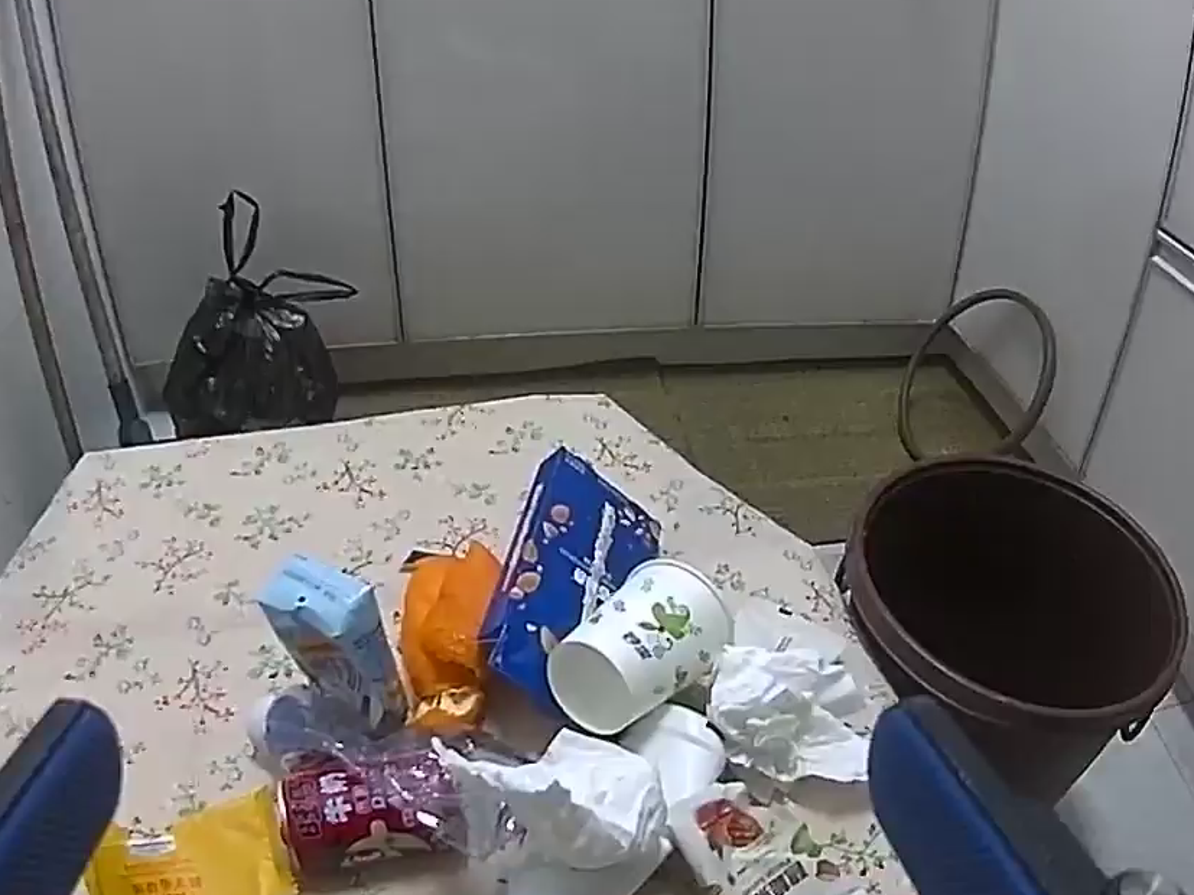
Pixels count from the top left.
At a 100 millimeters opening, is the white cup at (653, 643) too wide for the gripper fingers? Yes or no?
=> no
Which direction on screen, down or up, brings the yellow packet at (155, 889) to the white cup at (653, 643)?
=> up
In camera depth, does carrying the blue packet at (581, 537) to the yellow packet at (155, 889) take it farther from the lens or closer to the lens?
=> closer
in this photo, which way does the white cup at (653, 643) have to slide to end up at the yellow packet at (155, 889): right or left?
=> left
